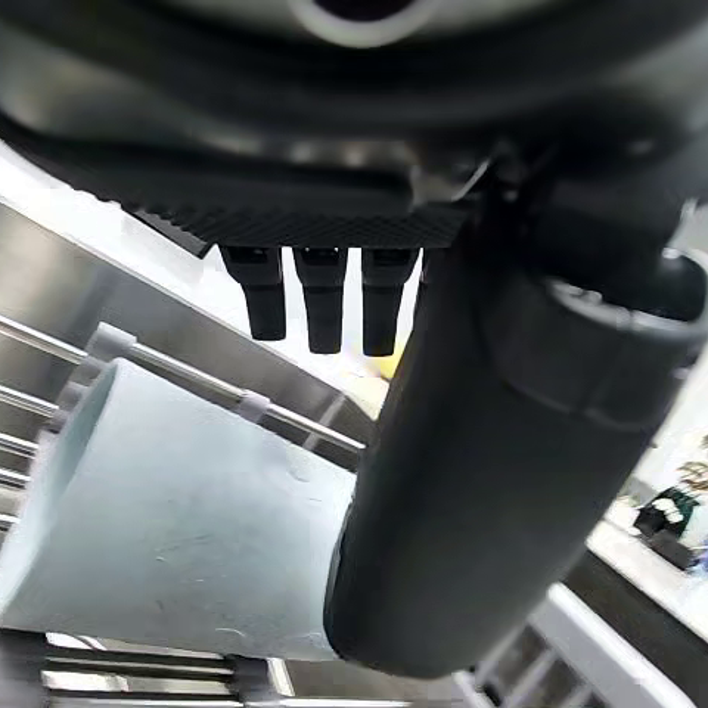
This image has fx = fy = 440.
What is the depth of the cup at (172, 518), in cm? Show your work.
Physical size: about 6.8 cm
Edge pixels: (158, 645), (188, 392)
Size in pixels = sqrt((188 - 158)^2 + (645 - 392)^2) = 255 px
Distance = focal length * physical size / size in pixels = 440 * 6.8 / 255 = 11.7 cm
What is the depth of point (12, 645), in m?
0.102
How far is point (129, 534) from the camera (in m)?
0.108
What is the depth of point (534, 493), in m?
0.055
